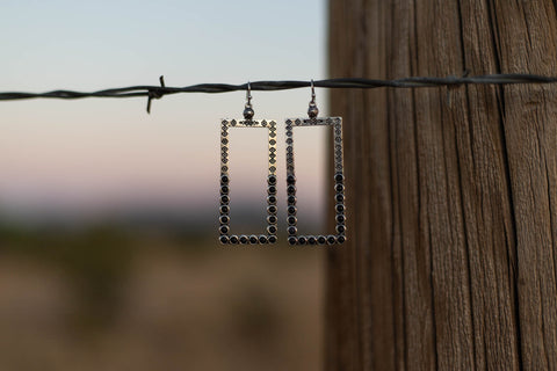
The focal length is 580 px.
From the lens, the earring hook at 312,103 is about 28.3 cm away.
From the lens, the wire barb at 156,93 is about 28.3 cm away.
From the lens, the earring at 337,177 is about 28.3 cm away.
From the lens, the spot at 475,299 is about 26.7 cm away.
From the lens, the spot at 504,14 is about 27.3 cm away.
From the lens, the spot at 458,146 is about 27.4 cm away.
